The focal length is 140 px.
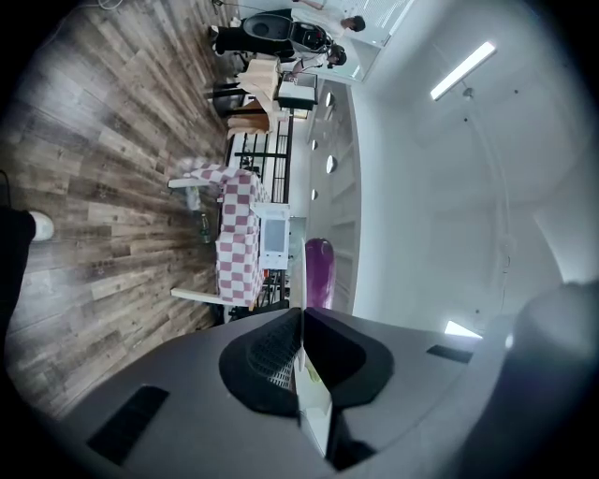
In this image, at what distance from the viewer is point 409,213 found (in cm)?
225.6

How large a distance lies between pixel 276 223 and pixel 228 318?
1.623m

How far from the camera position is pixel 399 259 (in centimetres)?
225.0

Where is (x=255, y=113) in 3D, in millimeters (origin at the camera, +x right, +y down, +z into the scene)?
(-622, -1797, 1575)

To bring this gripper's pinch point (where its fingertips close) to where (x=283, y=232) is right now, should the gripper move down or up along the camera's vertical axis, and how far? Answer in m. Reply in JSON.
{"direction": "up", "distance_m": 0.110}

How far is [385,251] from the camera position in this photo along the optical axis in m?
2.215

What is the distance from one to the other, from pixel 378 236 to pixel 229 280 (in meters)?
2.259

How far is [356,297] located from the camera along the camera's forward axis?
2.172 meters

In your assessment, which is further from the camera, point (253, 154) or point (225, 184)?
point (253, 154)

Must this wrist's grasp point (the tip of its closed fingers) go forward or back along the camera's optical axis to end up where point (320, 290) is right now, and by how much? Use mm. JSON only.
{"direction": "forward", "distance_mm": 35}

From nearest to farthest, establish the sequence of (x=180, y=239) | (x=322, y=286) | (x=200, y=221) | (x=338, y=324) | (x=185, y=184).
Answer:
(x=338, y=324)
(x=322, y=286)
(x=185, y=184)
(x=180, y=239)
(x=200, y=221)

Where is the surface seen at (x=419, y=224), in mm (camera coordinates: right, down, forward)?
(2391, -297, 2279)

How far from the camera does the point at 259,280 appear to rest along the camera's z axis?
1244mm

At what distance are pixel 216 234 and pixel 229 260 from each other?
3.650 ft

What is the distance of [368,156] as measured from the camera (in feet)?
7.038

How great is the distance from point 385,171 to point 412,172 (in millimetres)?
743

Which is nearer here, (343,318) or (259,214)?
(343,318)

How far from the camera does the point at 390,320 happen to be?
2.275 meters

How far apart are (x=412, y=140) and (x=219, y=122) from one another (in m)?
3.720

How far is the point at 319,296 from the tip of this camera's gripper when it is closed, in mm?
39

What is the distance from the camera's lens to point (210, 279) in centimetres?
160.2

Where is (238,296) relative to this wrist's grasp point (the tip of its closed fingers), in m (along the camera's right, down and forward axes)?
(-0.438, 0.354, 0.811)

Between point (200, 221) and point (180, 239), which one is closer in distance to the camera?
point (180, 239)

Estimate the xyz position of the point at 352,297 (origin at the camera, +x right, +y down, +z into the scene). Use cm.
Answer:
(92.2, 99.8, 223.6)

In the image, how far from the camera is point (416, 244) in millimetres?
2276

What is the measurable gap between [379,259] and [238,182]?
7.703 ft

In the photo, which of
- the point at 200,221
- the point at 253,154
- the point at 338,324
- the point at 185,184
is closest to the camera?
the point at 338,324
